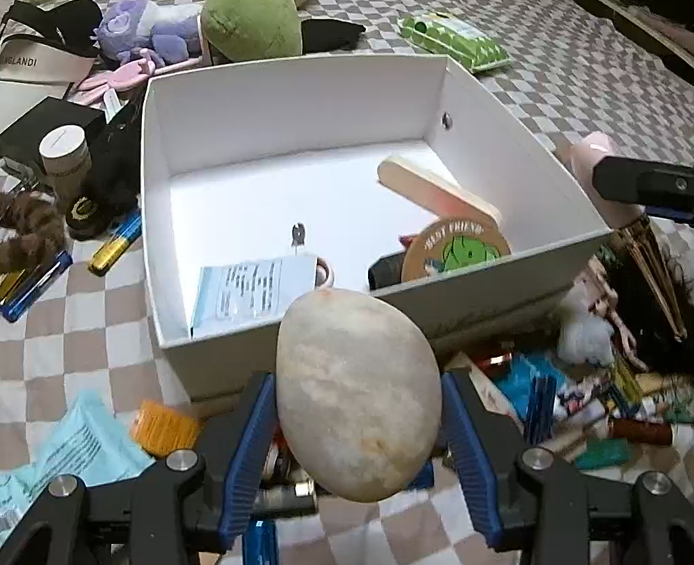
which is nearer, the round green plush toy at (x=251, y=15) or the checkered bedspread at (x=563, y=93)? The round green plush toy.
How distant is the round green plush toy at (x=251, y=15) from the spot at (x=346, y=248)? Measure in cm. 30.9 cm.
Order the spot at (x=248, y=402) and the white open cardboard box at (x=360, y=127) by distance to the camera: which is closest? The spot at (x=248, y=402).
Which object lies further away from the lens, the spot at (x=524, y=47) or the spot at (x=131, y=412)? The spot at (x=524, y=47).
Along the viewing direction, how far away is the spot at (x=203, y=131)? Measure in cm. 36.7 cm.
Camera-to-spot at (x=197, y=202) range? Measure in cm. 37.8 cm.
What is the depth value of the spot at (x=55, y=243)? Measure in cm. 30.8 cm.
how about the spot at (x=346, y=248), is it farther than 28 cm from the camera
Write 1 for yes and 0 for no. 1
